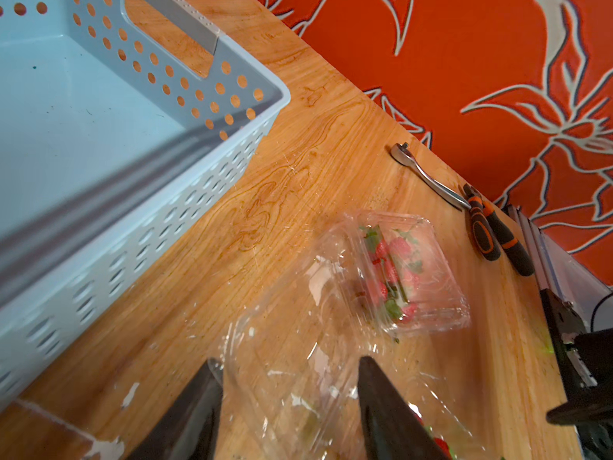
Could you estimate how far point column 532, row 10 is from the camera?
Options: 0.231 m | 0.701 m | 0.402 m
0.402 m
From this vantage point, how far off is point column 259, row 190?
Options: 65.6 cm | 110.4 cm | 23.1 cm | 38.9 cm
23.1 cm
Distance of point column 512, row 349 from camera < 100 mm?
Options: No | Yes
No
